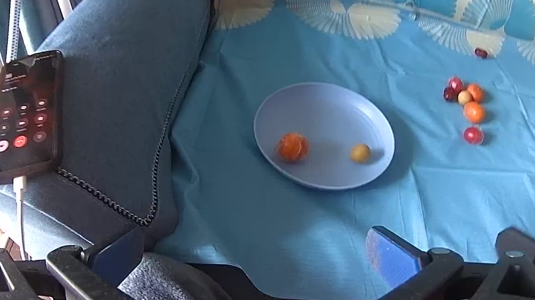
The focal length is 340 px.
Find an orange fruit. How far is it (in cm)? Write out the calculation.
Location: (292, 148)
Edges: (275, 147), (308, 147)
Size in the image = 308 - 275 = 33 px
Physical size ~ 4.3 cm
Depth = focal length * physical size / size in the image = 340 * 4.3 / 33 = 44.3 cm
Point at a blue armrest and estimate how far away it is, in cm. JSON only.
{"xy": [129, 59], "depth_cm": 38.0}
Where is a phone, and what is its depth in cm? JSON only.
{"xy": [23, 110], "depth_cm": 27.1}
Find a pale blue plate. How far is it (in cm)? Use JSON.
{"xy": [377, 132], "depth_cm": 48.4}
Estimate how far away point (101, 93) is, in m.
0.330
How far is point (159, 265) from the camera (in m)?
0.295
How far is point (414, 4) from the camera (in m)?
0.719
